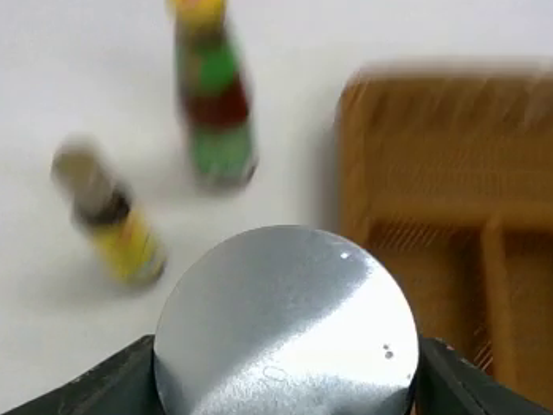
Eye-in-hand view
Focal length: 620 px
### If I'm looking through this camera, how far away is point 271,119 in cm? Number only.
52.0

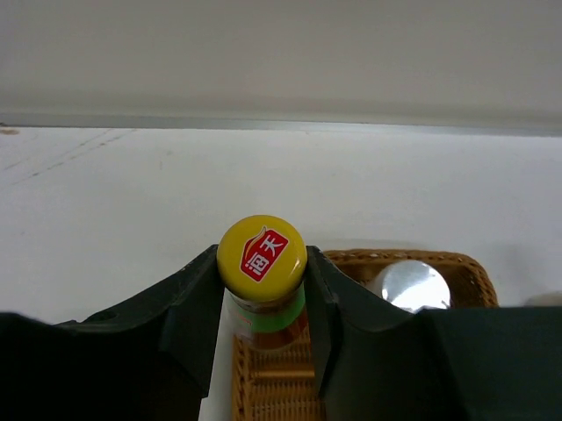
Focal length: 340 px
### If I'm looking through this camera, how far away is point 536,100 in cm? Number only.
52.9

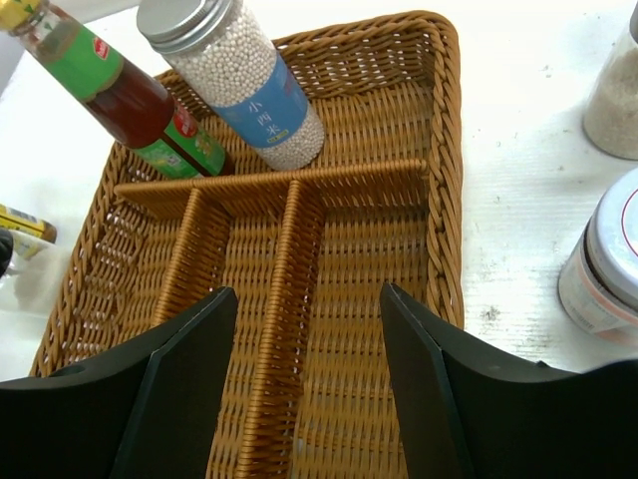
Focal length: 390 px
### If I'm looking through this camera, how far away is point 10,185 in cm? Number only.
50.9

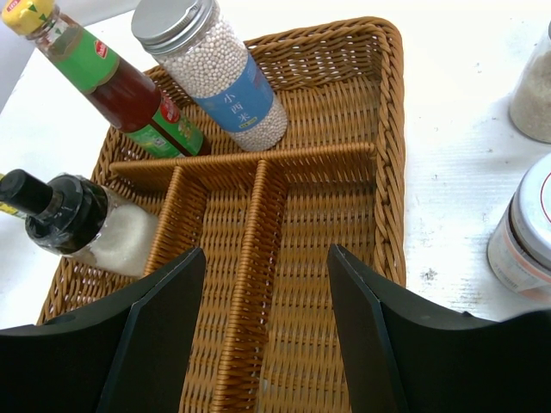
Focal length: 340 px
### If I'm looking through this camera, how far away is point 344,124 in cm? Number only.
30.7

